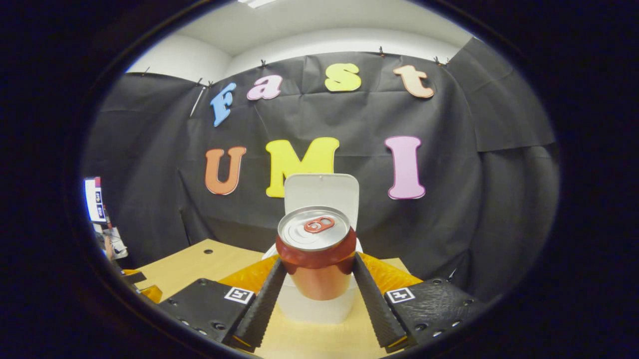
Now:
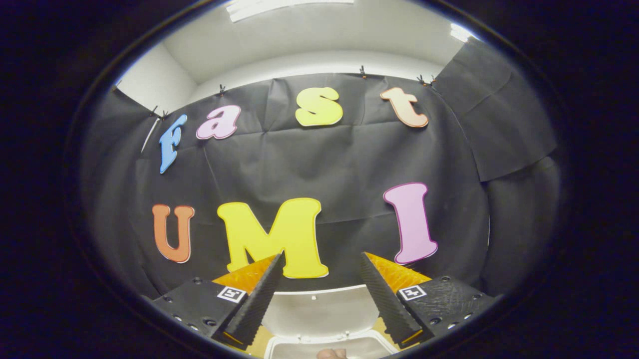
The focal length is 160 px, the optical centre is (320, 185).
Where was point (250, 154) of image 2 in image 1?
[292, 109]
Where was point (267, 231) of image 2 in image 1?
[300, 159]
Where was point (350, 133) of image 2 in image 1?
[366, 97]
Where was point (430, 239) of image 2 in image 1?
[419, 183]
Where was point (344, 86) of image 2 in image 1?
[364, 62]
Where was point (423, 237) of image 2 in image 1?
[413, 179]
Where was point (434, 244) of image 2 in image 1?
[422, 188]
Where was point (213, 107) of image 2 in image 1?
[258, 77]
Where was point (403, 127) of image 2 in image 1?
[410, 96]
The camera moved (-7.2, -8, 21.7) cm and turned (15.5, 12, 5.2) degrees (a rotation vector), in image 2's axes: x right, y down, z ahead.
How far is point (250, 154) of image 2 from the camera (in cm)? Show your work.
Same point in image 1: (292, 109)
Lens distortion: too large to triangulate
Estimated depth ≈ 50.4 cm
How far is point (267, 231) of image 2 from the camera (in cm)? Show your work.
Same point in image 1: (300, 159)
Lens distortion: too large to triangulate
Estimated depth ≈ 43.5 cm
